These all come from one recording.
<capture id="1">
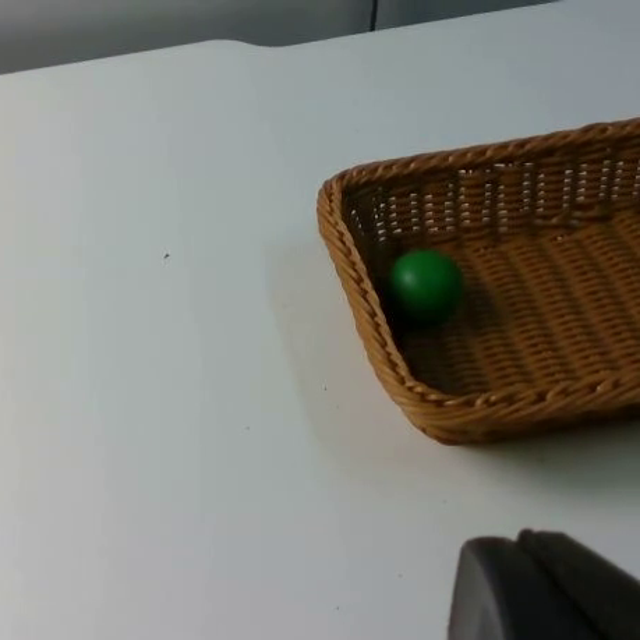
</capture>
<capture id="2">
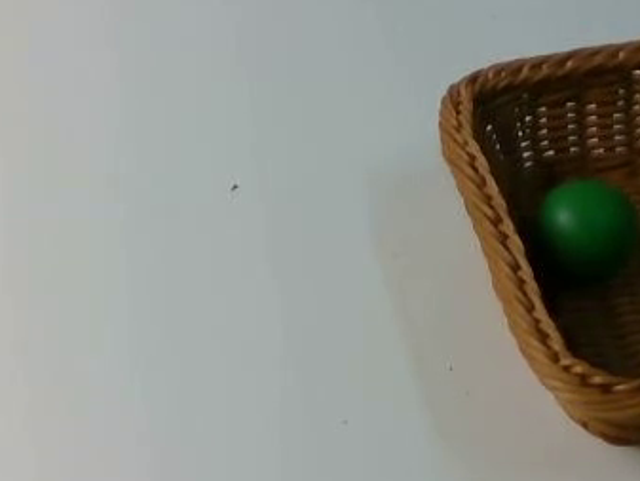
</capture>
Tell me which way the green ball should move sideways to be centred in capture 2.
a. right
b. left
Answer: b
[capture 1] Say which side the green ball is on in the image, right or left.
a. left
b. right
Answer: b
